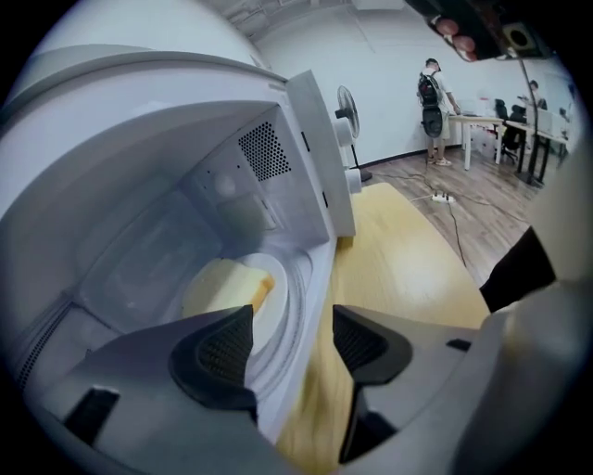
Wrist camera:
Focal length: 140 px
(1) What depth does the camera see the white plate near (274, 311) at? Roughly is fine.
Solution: 13 cm
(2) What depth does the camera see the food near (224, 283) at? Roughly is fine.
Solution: 16 cm
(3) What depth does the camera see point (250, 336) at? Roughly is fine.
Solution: 9 cm
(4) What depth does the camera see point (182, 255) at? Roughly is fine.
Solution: 25 cm
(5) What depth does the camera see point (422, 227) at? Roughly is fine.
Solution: 20 cm
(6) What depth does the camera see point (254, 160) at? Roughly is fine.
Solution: 15 cm
